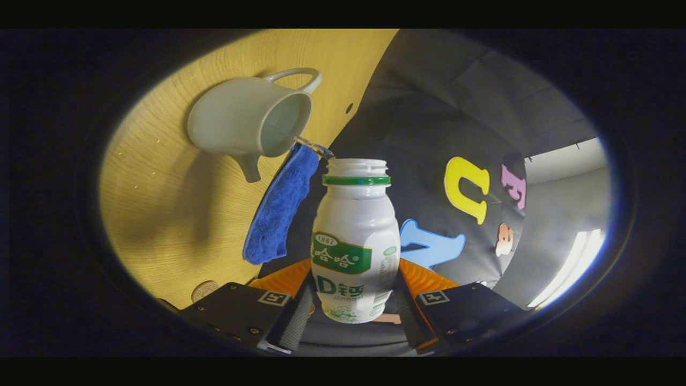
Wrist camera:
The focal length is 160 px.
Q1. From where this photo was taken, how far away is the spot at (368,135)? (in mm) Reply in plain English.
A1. Along the camera's viewing axis, the spot at (368,135) is 542 mm out.

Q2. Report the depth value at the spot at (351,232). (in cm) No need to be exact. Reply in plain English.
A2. Looking through the camera, the spot at (351,232) is about 9 cm away.

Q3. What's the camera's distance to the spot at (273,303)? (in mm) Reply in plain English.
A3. Along the camera's viewing axis, the spot at (273,303) is 61 mm out.

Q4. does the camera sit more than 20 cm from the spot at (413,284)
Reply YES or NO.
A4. NO

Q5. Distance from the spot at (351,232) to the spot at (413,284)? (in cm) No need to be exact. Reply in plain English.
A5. As the crow flies, the spot at (413,284) to the spot at (351,232) is 6 cm.

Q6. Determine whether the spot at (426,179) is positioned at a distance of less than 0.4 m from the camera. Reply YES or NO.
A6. NO

